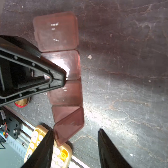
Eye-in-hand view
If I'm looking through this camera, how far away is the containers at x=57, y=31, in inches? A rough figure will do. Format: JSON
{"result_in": 3}
